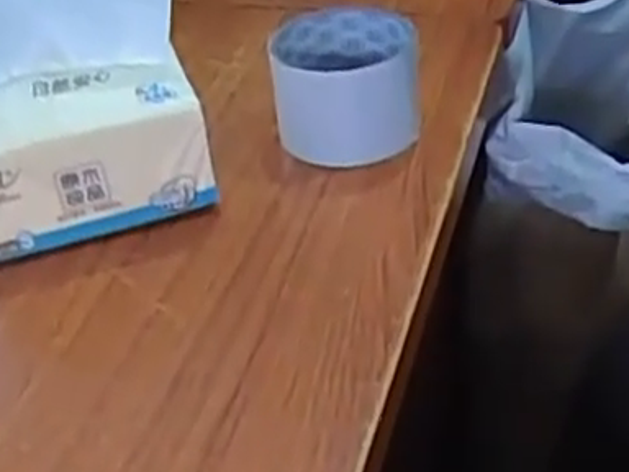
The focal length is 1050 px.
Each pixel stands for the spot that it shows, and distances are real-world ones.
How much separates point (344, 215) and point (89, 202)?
0.432ft

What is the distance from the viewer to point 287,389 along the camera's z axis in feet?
1.506

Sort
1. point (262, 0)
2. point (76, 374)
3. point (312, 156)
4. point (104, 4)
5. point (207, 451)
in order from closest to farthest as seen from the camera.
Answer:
point (207, 451), point (76, 374), point (104, 4), point (312, 156), point (262, 0)

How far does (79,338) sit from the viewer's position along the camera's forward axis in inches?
19.78

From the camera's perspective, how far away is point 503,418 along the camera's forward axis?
786 millimetres

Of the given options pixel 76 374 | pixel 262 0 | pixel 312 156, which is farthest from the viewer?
pixel 262 0

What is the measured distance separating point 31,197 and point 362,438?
0.214m

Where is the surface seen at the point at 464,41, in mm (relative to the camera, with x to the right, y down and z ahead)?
(101, -131, 700)

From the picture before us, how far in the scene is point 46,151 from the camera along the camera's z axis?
51.9cm

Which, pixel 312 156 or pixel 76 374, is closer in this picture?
pixel 76 374

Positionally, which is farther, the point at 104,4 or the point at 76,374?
the point at 104,4

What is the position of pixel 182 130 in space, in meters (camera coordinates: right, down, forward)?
(-0.067, -0.054, 0.534)

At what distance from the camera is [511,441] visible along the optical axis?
78.1cm

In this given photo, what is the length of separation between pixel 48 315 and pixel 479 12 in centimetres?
37.8

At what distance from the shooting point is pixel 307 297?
50.6cm

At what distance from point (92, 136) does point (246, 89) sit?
0.553 feet

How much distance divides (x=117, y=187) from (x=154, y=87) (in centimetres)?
5.5

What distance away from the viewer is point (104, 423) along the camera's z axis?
1.497 ft

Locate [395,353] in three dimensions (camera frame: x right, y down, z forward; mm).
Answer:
(37, 53, 470)

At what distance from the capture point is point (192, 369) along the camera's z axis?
47.5 centimetres

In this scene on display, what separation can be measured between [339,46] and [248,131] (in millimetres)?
76

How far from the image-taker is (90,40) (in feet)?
1.790
